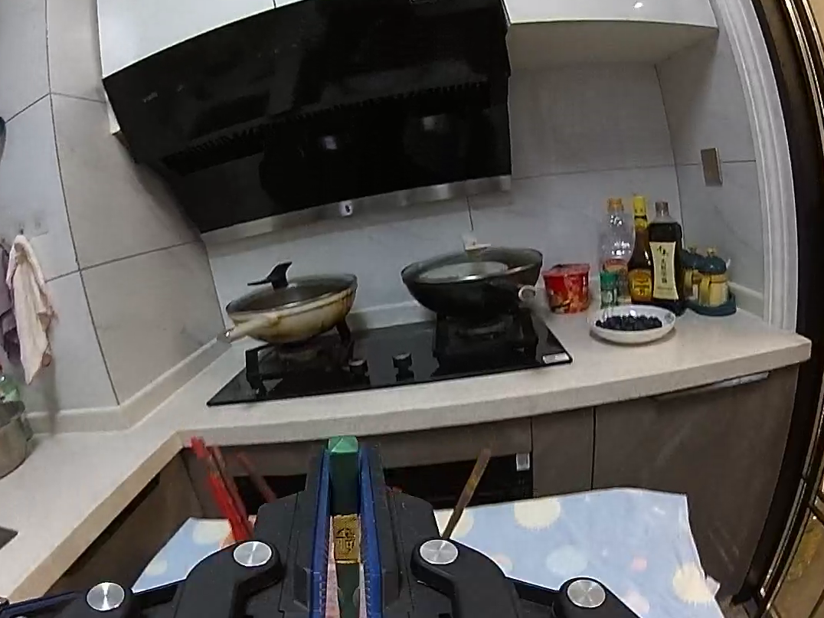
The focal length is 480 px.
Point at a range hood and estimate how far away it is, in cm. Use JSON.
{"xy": [341, 103], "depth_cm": 90.6}
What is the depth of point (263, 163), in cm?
114.3
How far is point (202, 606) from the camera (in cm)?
6.4
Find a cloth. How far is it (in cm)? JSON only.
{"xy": [31, 297], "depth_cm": 85.6}
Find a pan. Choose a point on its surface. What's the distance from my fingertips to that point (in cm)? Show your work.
Where the fingertips would meet: pixel (350, 475), depth: about 12.9 cm
Pan: pixel (290, 311), depth: about 100.2 cm
Ahead = object depth - fingertip depth = 100.2 - 12.9 = 87.3 cm
Right of the fingertips: about -11.9 cm
Down from the fingertips: about -10.7 cm
Total distance = sqrt(ahead^2 + right^2 + down^2) = sqrt(87.3^2 + (-11.9)^2 + (-10.7)^2) = 88.8 cm
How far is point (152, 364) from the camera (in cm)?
107.3
